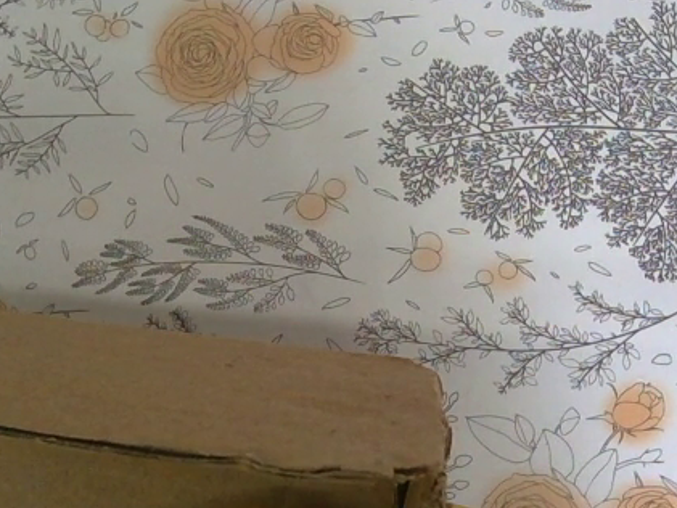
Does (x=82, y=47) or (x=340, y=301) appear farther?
(x=82, y=47)

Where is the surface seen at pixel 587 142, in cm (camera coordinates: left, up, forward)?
(-9.4, 4.2, 24.0)

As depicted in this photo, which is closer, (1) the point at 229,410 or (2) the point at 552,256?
(1) the point at 229,410

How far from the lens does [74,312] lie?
0.241 m

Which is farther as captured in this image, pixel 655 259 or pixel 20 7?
pixel 20 7

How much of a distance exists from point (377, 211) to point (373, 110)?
4.0 centimetres

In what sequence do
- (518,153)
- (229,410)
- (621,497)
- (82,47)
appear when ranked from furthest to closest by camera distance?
(82,47) → (518,153) → (621,497) → (229,410)

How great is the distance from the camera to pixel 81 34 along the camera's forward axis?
0.864ft

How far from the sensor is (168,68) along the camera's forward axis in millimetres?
258

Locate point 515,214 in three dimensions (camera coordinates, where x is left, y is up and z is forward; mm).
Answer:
(-66, 14, 236)

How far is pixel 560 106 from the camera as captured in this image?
0.243 metres

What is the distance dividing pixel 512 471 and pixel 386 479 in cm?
16.0

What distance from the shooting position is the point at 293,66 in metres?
0.254

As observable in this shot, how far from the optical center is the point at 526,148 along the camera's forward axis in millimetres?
241

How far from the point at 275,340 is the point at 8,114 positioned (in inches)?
5.70

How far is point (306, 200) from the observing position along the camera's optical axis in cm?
24.3

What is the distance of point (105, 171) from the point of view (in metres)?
0.251

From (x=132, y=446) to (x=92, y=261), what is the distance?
0.179 meters

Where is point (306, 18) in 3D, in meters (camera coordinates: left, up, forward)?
(0.013, 0.094, 0.257)

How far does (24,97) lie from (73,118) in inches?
0.92

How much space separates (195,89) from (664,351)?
8.02 inches

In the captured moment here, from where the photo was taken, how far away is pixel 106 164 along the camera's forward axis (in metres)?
0.252

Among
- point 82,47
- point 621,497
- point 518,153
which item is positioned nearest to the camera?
point 621,497
